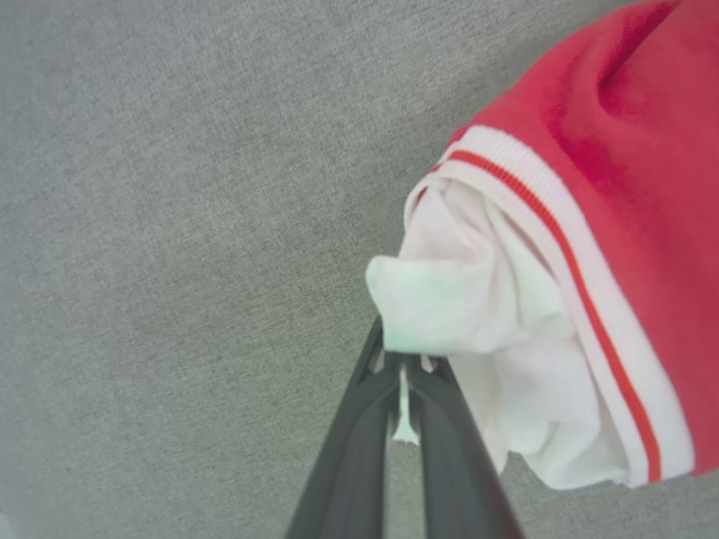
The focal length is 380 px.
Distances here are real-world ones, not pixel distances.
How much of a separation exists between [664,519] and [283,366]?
183mm

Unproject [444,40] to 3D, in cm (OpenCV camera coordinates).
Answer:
(3.5, -9.7, 15.3)

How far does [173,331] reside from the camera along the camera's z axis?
0.670ft

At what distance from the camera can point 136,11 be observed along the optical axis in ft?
0.647

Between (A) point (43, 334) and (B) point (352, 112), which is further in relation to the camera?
(A) point (43, 334)

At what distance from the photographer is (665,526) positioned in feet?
0.483

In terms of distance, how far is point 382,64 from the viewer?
16.2 centimetres

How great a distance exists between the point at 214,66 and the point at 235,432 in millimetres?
179

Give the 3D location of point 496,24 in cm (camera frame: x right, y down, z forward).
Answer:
(5.6, -10.2, 14.6)

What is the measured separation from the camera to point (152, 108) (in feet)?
0.660

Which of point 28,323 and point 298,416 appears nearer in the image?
point 298,416

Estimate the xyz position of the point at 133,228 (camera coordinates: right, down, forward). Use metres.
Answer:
(-0.116, -0.021, 0.210)

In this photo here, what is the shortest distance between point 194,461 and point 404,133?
0.195 meters

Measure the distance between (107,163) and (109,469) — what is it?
0.170 m

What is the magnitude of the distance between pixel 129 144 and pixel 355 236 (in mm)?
133

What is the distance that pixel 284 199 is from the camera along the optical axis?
17.9 cm

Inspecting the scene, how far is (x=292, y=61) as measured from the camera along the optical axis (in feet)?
0.578

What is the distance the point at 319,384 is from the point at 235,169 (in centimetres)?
10.9

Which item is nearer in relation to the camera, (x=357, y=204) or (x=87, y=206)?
(x=357, y=204)

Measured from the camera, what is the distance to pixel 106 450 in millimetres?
228

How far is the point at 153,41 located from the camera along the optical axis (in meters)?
0.196
